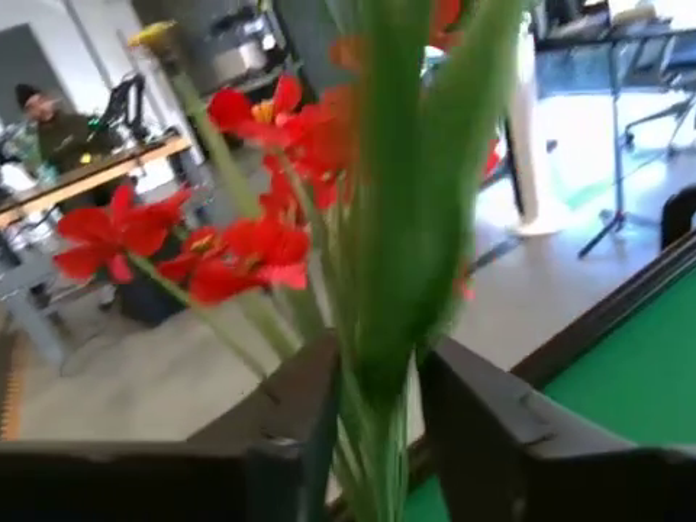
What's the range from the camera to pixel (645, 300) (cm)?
Around 42.9 centimetres
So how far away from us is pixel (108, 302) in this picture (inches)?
Around 121.4 inches
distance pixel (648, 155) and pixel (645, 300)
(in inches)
Around 116.0 inches
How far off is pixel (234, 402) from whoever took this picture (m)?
Around 1.807 metres
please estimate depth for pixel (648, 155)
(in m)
Around 2.847 metres
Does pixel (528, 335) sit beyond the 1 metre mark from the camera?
Yep
